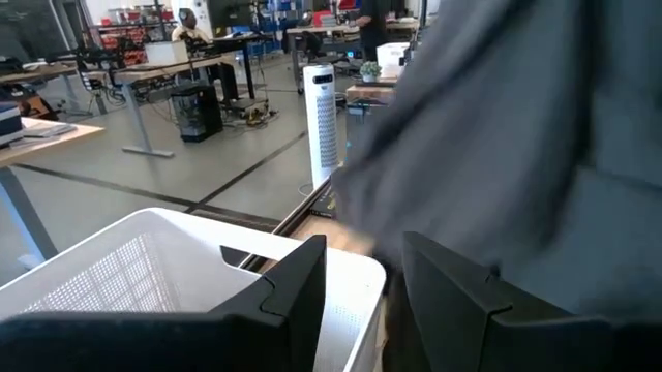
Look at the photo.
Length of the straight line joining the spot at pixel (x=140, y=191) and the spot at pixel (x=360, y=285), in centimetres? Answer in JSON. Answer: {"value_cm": 296.5}
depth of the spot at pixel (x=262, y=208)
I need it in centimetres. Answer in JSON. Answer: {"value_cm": 243.8}
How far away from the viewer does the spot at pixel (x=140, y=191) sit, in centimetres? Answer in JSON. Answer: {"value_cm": 277.1}
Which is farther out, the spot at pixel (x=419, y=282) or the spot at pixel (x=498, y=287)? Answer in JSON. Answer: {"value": "spot at pixel (x=419, y=282)"}
